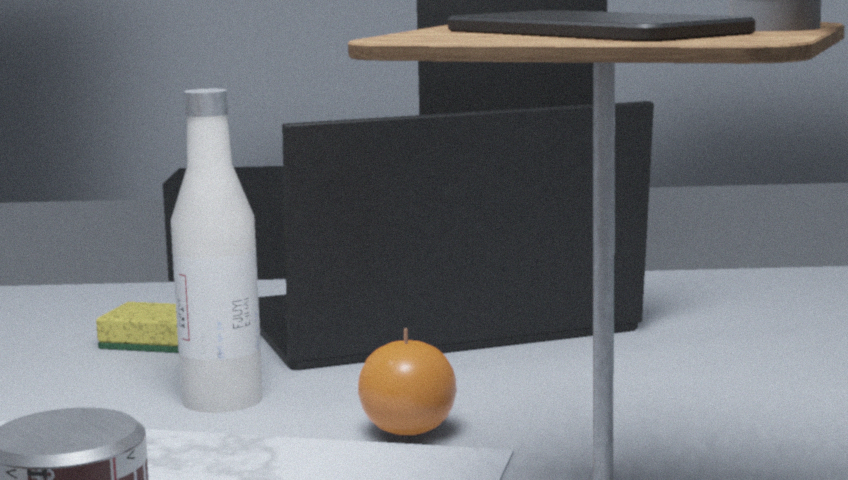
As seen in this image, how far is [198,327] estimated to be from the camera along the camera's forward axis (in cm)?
101.0

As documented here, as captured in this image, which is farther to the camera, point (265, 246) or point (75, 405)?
point (265, 246)

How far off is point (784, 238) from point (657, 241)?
0.40 meters

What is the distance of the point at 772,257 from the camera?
13.788 feet

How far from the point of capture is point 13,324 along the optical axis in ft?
4.21

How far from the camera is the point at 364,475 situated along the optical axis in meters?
0.89

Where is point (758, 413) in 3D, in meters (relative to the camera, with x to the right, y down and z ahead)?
(0.236, 0.123, 0.992)

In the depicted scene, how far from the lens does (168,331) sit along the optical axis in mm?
1173

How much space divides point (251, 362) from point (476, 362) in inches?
7.77

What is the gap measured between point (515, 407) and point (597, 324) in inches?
11.44

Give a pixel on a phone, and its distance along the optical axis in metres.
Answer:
(604, 25), 0.646 metres

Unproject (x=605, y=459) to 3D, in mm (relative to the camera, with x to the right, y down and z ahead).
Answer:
(97, 117, 752)

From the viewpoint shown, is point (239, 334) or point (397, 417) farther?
point (239, 334)

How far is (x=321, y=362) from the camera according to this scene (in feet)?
3.68

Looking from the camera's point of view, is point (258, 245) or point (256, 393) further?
point (258, 245)

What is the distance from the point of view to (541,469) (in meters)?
0.90

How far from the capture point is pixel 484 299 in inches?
45.41

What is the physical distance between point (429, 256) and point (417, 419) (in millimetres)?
222
